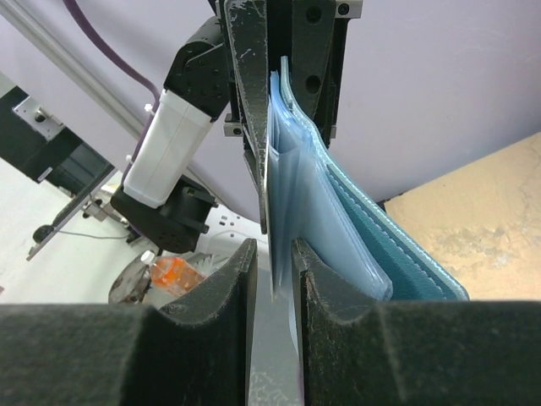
More than 20 centimeters between the camera and the surface at x=248, y=250?
A) No
B) Yes
-> A
What is the distance between the camera and the surface at x=527, y=89?
A) 32 centimeters
B) 17 centimeters
C) 58 centimeters
D) 107 centimeters
-> C
Depth of the surface at x=460, y=52 from the viewer?
A) 56 centimeters
B) 89 centimeters
-> A
Which sits further from the lens, the surface at x=376, y=150 or the surface at x=423, y=24?
A) the surface at x=423, y=24
B) the surface at x=376, y=150
-> B
